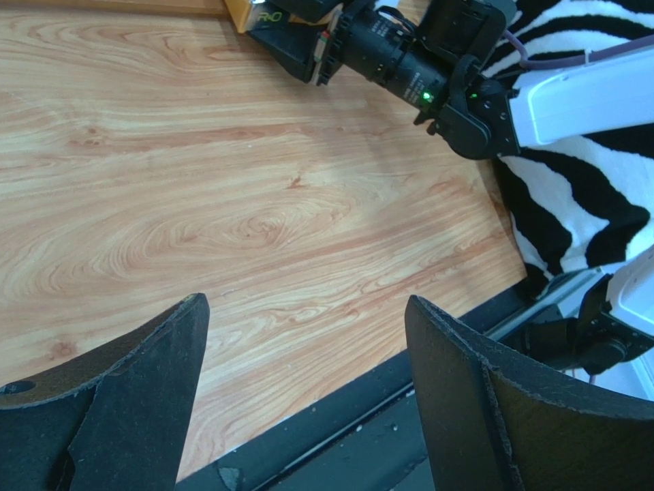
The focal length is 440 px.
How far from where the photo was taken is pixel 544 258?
2.109 feet

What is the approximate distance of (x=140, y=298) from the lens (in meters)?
0.333

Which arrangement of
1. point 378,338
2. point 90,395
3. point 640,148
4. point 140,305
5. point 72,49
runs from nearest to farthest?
point 90,395 < point 140,305 < point 72,49 < point 378,338 < point 640,148

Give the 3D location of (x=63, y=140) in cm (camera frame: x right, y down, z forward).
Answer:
(-20.7, -8.2, 33.8)

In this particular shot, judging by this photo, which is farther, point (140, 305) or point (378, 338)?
point (378, 338)

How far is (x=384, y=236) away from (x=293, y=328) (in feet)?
0.555

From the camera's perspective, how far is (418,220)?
21.88 inches

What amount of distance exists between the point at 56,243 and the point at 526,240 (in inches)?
23.50

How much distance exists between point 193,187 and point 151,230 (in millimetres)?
58

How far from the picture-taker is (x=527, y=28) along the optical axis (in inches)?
24.27

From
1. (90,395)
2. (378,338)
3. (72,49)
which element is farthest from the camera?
(378,338)

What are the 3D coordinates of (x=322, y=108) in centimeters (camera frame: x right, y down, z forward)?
(-0.6, -16.2, 52.3)

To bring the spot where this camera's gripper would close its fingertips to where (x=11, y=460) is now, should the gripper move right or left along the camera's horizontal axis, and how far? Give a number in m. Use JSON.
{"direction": "left", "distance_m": 0.031}

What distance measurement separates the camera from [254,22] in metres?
0.436

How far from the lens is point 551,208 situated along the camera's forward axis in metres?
0.616

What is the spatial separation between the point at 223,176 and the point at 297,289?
12.6 centimetres

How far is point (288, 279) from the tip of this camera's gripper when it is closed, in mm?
270

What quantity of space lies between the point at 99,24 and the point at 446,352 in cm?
43.1

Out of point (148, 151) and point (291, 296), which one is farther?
point (291, 296)

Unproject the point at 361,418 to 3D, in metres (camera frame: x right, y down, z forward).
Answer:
(0.032, 0.164, 0.419)

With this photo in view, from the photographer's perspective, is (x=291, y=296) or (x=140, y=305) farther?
(x=291, y=296)

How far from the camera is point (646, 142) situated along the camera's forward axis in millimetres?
556

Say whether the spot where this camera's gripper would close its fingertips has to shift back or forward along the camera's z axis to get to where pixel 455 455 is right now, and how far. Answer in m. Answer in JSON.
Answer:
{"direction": "back", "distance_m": 0.049}

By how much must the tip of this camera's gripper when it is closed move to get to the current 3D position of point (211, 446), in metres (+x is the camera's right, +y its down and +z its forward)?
(-0.080, 0.131, 0.178)

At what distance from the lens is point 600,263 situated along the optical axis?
2.004ft

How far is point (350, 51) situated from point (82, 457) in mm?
431

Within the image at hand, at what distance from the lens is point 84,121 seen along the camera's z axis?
352mm
